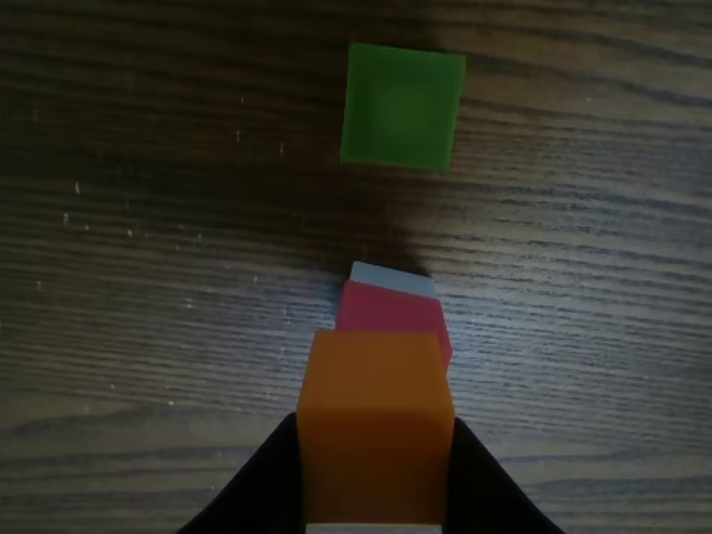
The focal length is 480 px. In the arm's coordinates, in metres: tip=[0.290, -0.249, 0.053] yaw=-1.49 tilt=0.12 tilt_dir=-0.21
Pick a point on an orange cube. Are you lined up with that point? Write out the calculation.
Orange cube: at (374, 423)
Going straight down, the gripper lands at: (369, 446)
Error right in the image ≈ 0.001 m
Error up in the image ≈ 0.014 m
Image right, in the arm's axes = (cos(yaw), sin(yaw)) = (cos(-1.49), sin(-1.49)) = (0.081, -0.997)
Image up, in the arm's axes = (-sin(yaw), cos(yaw)) = (0.997, 0.081)
Move = error right × image right + error up × image up = 0.001 × (0.081, -0.997) + 0.014 × (0.997, 0.081) = (0.014, 0.000) m
New position = tip + move = (0.290, -0.249) + (0.014, 0.000) = (0.304, -0.249) m
Length of the move = √(0.014² + 0.000²) = 0.014 m
Lined up (within 0.02 m)? 0.014 < 0.02, so yes
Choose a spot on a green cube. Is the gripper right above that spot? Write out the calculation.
Green cube: at (404, 104)
Going straight down, the gripper lands at: (369, 446)
Error right in the image ≈ 0.007 m
Error up in the image ≈ 0.065 m
Image right, in the arm's axes = (cos(yaw), sin(yaw)) = (cos(-1.49), sin(-1.49)) = (0.081, -0.997)
Image up, in the arm's axes = (-sin(yaw), cos(yaw)) = (0.997, 0.081)
Move = error right × image right + error up × image up = 0.007 × (0.081, -0.997) + 0.065 × (0.997, 0.081) = (0.065, -0.002) m
New position = tip + move = (0.290, -0.249) + (0.065, -0.002) = (0.355, -0.251) m
Length of the move = √(0.065² + (-0.002)²) = 0.065 m
Lined up (within 0.02 m)? 0.065 ≥ 0.02, so no
